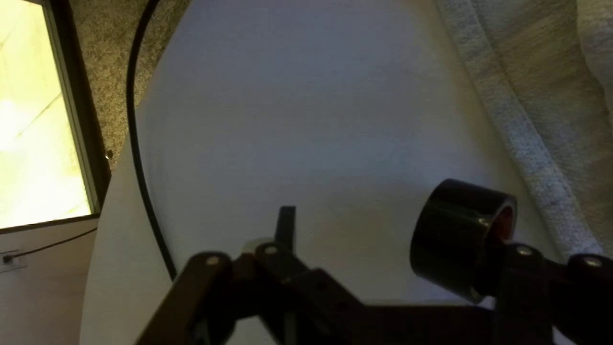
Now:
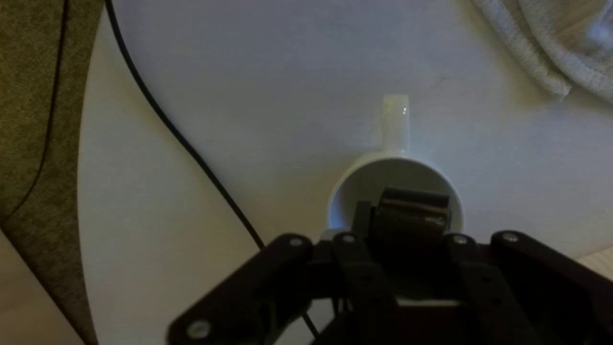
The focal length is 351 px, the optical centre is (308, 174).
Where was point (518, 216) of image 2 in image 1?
out of view
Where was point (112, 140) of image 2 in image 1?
[120, 236]
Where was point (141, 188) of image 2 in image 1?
[131, 292]
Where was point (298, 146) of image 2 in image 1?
hidden
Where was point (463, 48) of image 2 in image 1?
hidden
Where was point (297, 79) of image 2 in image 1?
hidden
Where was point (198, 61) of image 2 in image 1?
[198, 188]
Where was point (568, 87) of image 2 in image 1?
out of view
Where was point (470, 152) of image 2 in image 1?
out of view
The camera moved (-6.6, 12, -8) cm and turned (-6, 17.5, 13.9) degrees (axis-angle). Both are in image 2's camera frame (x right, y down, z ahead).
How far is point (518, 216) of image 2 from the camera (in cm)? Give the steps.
Match in image 1: out of view, so can't triangulate
Depth by eye ≈ 29.8 cm
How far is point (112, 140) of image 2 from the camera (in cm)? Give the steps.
Match in image 1: (120, 236)
Lens distortion: small
With the camera's turn undone = (120, 236) rotated by (6, -17.5, -13.9) degrees = (-20, 277)
Parallax in y = 277 - 140 = 137 px
Pixels from centre = 277 - 174 = 103 px
Depth = (focal length · move down - pixels from centre · move ahead) / parallax = (351 · 12 - 103 · (-8)) / 137 = (4212 - (-824)) / 137 = 5036 / 137 = 36.8 cm
